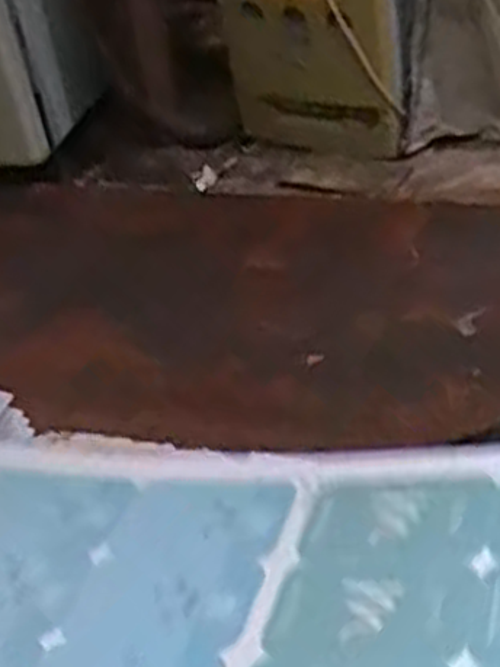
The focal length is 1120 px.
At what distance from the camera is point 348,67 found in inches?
63.24

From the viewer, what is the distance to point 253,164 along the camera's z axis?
1.65 m

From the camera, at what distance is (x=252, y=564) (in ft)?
1.76

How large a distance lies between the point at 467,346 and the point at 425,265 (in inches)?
7.51

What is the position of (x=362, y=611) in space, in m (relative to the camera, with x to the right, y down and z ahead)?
(0.050, 0.123, 0.492)

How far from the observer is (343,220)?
1503mm

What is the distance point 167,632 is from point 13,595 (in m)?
0.10

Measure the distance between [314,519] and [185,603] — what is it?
7.7 cm

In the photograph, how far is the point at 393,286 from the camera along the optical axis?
1.44 metres

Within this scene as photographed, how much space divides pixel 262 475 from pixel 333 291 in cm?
86.3

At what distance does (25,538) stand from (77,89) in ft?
3.96

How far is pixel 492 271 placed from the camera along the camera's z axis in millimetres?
1423

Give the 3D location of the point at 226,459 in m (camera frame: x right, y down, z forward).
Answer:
(-0.013, 0.070, 0.615)

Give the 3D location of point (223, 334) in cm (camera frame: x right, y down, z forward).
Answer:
(-3.3, 0.2, 140.4)

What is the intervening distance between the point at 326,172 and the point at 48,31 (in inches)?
17.59

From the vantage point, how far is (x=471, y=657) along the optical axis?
0.45 meters

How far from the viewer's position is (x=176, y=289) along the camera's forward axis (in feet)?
4.82

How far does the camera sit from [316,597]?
50.9cm
